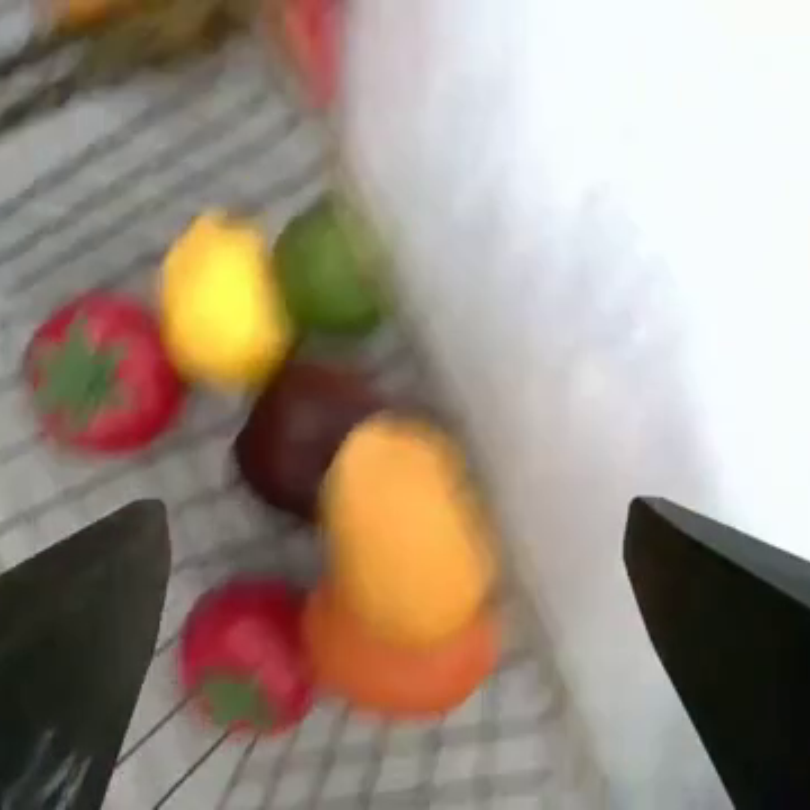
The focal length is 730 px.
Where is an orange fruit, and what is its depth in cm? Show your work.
Position in the image: (403, 682)
Opposite edges: (306, 644), (486, 672)
Size in the image = sqrt((486 - 306)^2 + (672 - 644)^2) = 182 px
Actual size: about 7.1 cm
Distance from the camera = focal length * actual size / size in the image = 730 * 7.1 / 182 = 28.5 cm
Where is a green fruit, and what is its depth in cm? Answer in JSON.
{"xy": [325, 257], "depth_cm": 25.8}
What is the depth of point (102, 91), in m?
0.335
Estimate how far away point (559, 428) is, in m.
0.299
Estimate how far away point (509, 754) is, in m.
0.337
